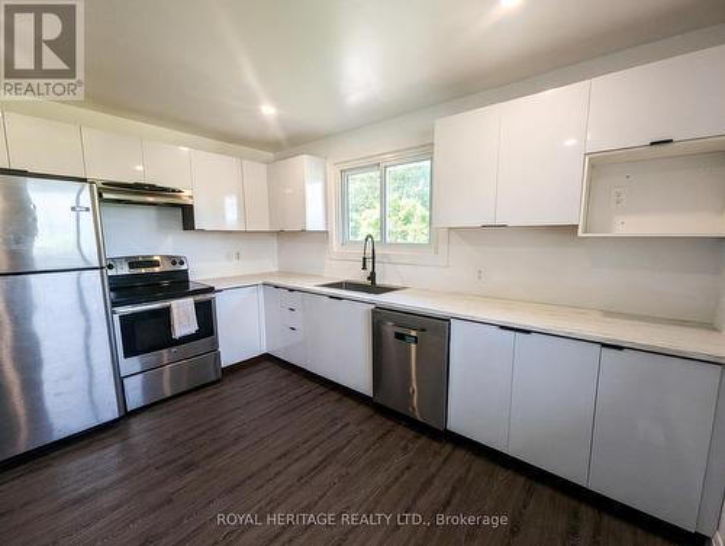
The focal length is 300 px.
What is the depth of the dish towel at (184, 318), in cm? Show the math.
Edges: (183, 298), (183, 337)
Real size ≈ 32.7 cm
Apparent size = 337 − 298 = 39 px
Distance from the camera = focal length × real size / apparent size = 300 × 32.7 / 39 = 251.5 cm
